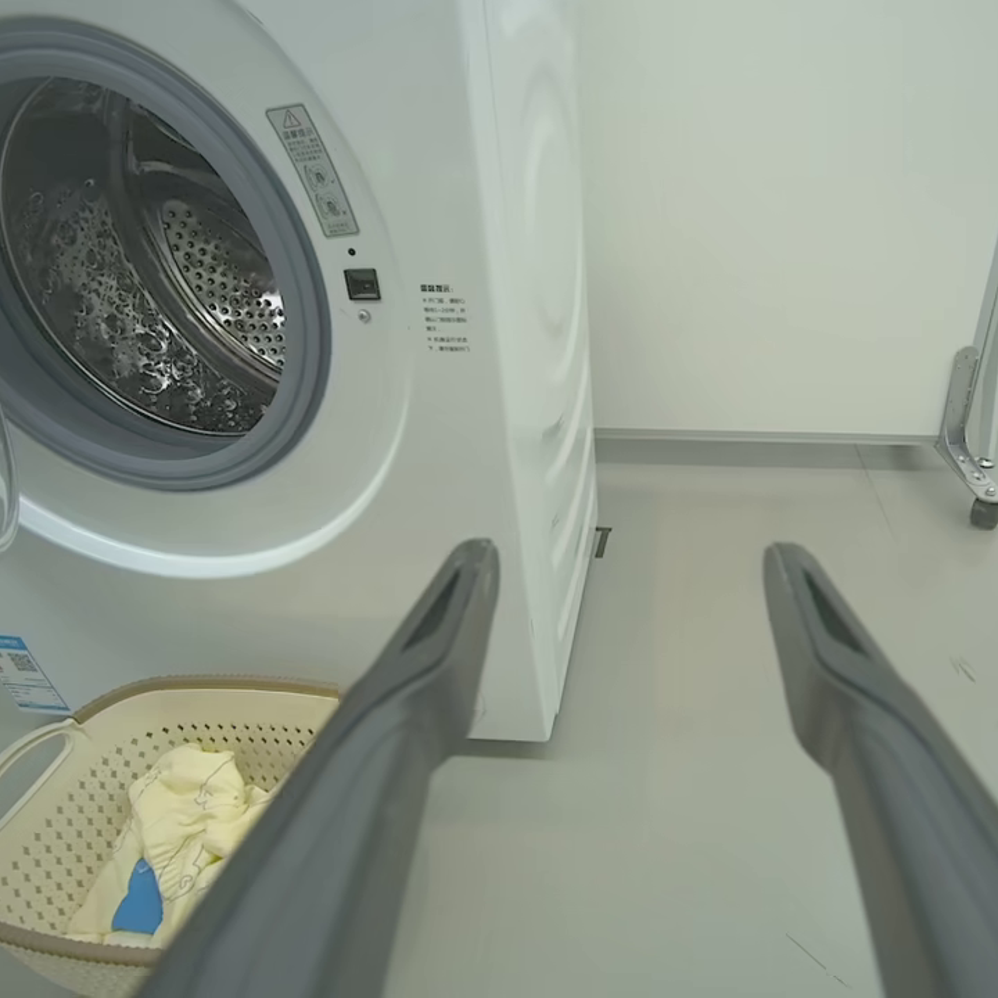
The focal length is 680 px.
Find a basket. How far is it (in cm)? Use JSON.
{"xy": [10, 875], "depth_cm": 48.4}
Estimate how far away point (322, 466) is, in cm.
54.5
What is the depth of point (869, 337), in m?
1.068
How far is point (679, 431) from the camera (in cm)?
117.7
